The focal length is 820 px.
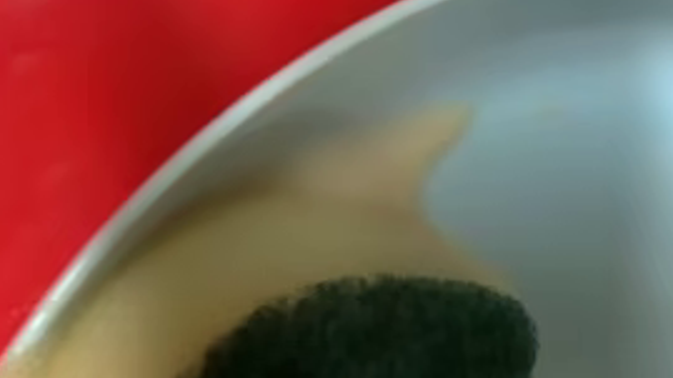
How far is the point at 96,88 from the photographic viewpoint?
0.297 ft

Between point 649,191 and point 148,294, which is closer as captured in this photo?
point 148,294

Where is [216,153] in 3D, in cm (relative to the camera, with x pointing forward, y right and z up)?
(9.5, -1.4, 0.4)

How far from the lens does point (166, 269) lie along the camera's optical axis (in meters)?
0.091

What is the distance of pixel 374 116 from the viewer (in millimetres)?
98

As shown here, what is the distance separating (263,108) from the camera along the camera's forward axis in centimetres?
9.7

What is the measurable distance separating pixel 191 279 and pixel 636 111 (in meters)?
0.062

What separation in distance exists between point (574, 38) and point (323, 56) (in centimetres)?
3.2

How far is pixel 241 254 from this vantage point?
93 millimetres

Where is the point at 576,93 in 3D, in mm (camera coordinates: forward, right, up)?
(106, 30, 12)

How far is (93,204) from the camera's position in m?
0.091

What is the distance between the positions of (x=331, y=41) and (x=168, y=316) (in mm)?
38

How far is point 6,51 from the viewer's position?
87mm

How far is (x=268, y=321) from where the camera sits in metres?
0.091

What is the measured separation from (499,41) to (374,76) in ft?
0.053

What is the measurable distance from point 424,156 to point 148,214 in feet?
0.112

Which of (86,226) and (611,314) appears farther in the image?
(611,314)

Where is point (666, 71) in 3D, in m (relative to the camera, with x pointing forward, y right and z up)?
(0.110, 0.043, 0.015)

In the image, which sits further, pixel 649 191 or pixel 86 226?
pixel 649 191

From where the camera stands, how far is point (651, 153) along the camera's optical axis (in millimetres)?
111
